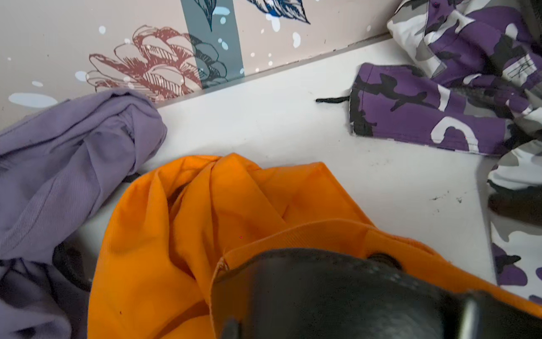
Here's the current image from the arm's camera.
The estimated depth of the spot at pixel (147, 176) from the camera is 10.8in.
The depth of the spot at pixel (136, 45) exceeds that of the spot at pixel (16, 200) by 7.3in.
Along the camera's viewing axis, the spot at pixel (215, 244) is 10.5in out.
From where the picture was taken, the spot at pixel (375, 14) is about 23.5in away.
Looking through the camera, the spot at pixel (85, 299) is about 11.5in away.
